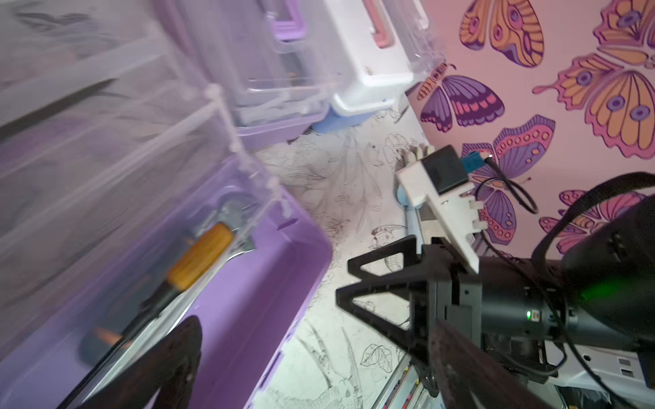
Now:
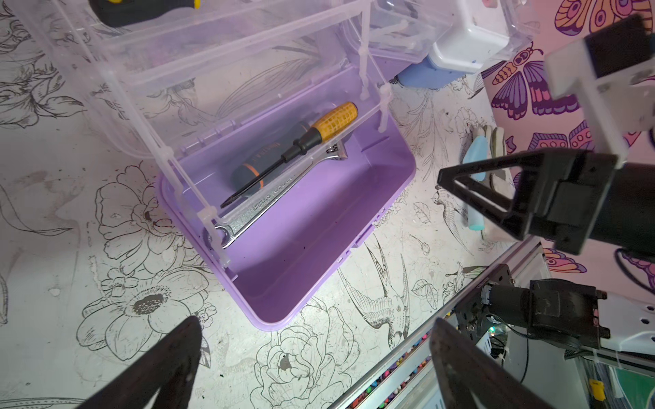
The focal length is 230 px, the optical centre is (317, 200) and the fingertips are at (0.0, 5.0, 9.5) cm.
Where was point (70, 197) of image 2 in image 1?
out of view
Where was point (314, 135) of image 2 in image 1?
[166, 292]
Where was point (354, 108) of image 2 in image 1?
[226, 230]
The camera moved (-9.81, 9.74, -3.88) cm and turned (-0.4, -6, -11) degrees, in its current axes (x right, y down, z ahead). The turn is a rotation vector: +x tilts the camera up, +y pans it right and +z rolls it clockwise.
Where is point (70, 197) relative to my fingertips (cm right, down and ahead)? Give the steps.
Match in image 1: out of view, so can't triangulate
Depth ≈ 19.8 cm
Right of the camera = (x − centre x) × depth ÷ focal length = (70 − 317) × 19.8 ÷ 230 = -21.3 cm
Down from the camera = (y − centre y) × depth ÷ focal length = (197 − 200) × 19.8 ÷ 230 = -0.3 cm
From the fingertips = (right, down, depth) − fingertips = (-21.3, -0.3, 19.8) − (0.0, 5.0, 9.5) = (-21.3, -5.3, 10.3) cm
If I closed now, would that point be between the fingertips? no
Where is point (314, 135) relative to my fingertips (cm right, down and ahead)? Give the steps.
Match in image 1: (166, 292)
Lens distortion: small
Without the rotation = (166, 292) rotated by (0.4, 6, 11) degrees = (185, 258)
Shift in x = 185 − 314 = -129 px
Pixels from centre = 185 − 317 = -132 px
Depth = (focal length × move right − pixels from centre × move ahead) ÷ shift = (230 × (-9.81) − (-132) × (-3.88)) ÷ (-129) = (-2256.3 − 512.16) ÷ (-129) = -2768.46 ÷ (-129) = 21.5 cm
Right of the camera ≈ -0.3 cm
Down from the camera ≈ -5.7 cm
From the fingertips = (right, down, depth) − fingertips = (-0.3, -5.7, 21.5) − (0.0, 5.0, 9.5) = (-0.3, -10.7, 12.0) cm
If I closed now, would that point be between the fingertips? no
